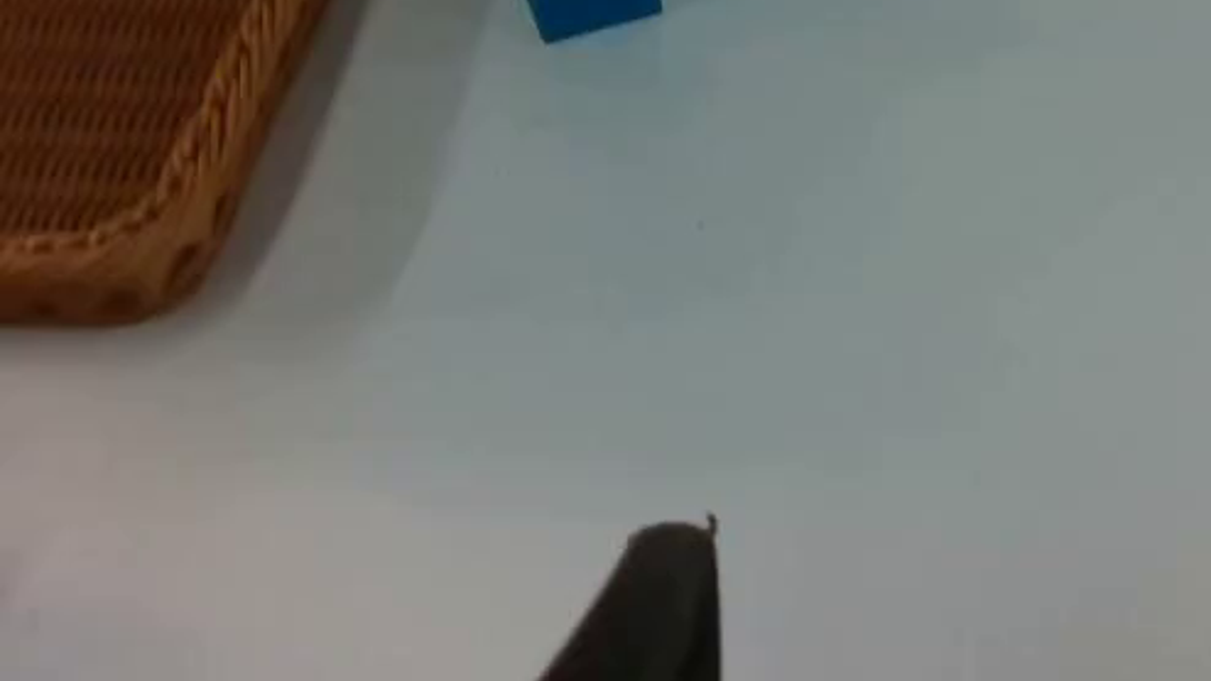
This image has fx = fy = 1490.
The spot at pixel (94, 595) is 0.0 centimetres above the work surface.
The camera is 39.3 centimetres above the work surface.
